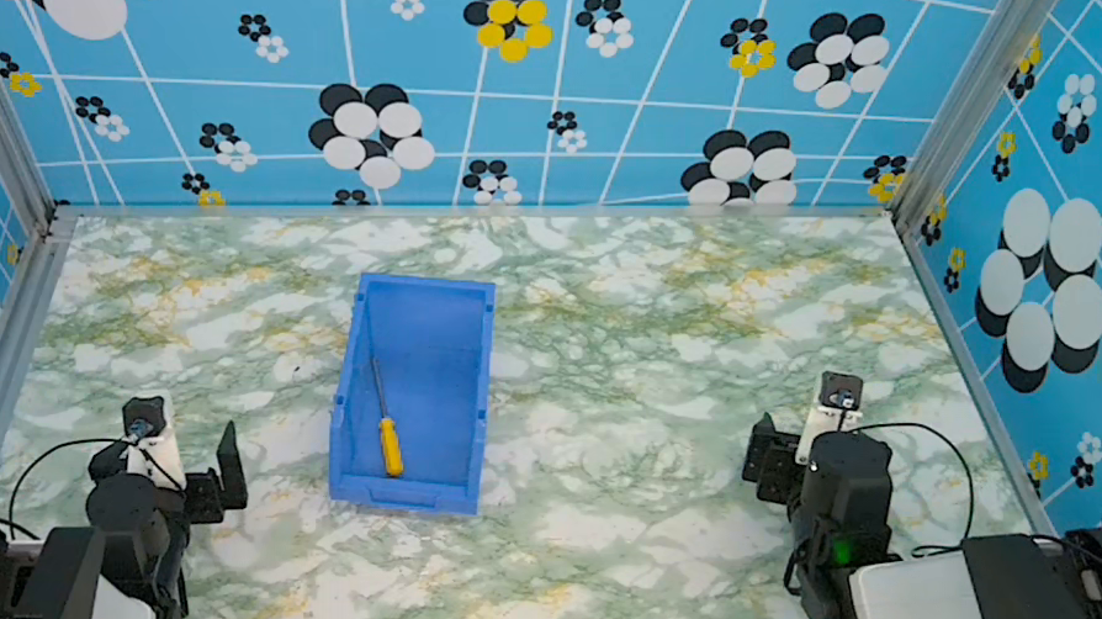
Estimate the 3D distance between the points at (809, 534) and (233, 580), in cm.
54.0
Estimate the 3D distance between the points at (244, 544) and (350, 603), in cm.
12.8
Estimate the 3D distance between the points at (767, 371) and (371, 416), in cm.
46.5
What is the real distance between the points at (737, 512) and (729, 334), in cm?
23.6
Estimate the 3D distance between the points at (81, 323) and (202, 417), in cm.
21.4
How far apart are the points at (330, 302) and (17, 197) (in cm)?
46.0
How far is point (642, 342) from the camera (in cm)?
109.3
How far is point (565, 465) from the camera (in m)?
0.986
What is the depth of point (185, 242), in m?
1.199
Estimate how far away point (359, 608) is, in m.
0.889
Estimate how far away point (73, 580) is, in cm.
50.5
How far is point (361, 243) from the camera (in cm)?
120.2
